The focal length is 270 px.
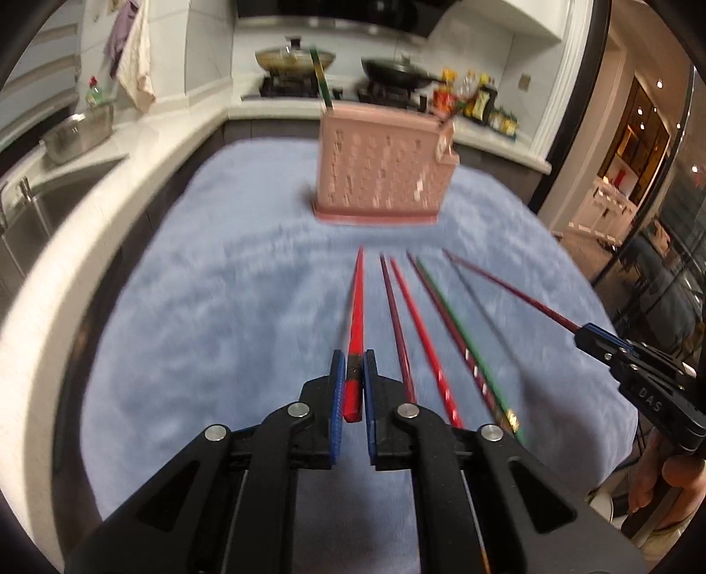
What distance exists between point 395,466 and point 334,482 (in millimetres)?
129

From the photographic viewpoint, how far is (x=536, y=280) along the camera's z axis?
0.336 m

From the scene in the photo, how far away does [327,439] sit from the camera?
0.222 feet

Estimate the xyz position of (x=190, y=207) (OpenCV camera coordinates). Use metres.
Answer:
(-0.243, -0.118, 0.343)

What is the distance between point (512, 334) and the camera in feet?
0.867

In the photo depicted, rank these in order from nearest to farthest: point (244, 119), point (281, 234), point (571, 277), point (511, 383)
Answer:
point (511, 383) < point (281, 234) < point (571, 277) < point (244, 119)

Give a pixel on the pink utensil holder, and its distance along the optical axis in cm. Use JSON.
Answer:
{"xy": [384, 168], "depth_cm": 30.5}

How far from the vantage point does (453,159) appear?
315 millimetres

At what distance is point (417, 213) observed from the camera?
371mm

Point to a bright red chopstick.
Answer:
(356, 304)

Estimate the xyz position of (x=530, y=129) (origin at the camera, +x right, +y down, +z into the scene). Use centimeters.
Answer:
(88.2, -78.2, 96.5)

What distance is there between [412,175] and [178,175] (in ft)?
1.434

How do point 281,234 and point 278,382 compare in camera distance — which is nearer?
point 278,382

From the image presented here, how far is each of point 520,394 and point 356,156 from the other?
311 mm

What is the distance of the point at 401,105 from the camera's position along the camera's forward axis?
88.1cm

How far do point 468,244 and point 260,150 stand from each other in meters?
0.450

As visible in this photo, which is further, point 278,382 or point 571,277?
point 571,277

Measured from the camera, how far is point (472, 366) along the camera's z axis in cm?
23.2

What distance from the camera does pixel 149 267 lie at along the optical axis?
0.255 meters
